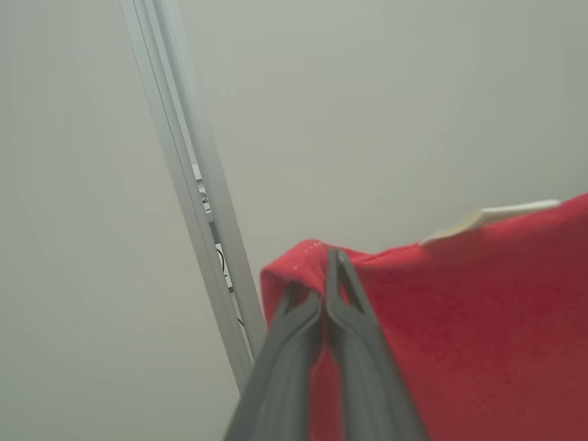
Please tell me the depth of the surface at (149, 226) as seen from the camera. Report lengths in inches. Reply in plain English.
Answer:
The distance from the camera to the surface at (149, 226) is 20.9 inches.
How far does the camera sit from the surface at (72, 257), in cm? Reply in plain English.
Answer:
In camera coordinates, the surface at (72, 257) has a depth of 49.6 centimeters.
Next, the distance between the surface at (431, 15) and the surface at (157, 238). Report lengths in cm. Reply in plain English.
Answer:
In the real scene, the surface at (431, 15) and the surface at (157, 238) are separated by 60.2 centimeters, point to point.
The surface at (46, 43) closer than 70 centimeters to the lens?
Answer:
Yes
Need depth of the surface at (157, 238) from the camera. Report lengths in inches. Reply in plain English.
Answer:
The estimated depth of the surface at (157, 238) from the camera is 21.1 inches.
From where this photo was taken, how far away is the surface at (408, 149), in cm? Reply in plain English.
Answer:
From where the picture was taken, the surface at (408, 149) is about 65.8 centimeters away.
